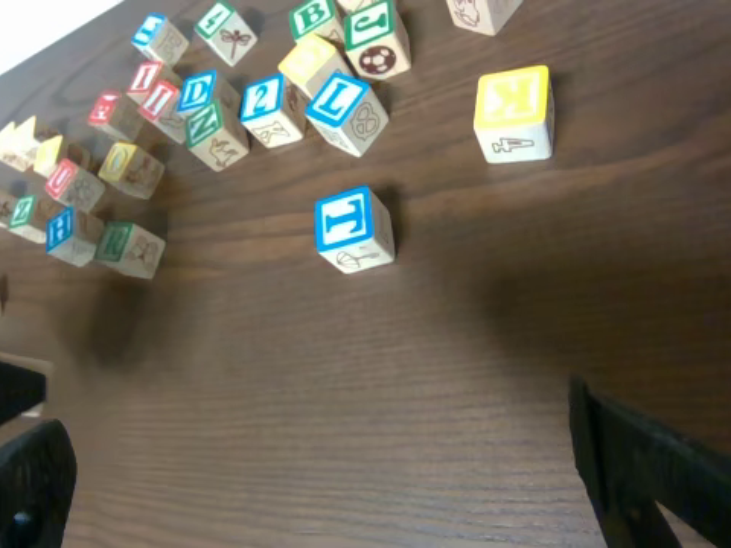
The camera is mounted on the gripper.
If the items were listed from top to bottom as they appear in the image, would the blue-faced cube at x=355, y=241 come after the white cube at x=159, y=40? yes
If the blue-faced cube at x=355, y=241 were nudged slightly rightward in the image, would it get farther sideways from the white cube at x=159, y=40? yes
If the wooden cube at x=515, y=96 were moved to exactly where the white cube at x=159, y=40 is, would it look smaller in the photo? yes
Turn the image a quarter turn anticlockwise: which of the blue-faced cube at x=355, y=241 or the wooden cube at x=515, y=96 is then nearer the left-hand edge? the wooden cube
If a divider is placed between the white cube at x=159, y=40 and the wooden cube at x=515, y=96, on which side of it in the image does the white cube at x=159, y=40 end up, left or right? left
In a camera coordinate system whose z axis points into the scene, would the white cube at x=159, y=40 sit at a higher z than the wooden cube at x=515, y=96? yes
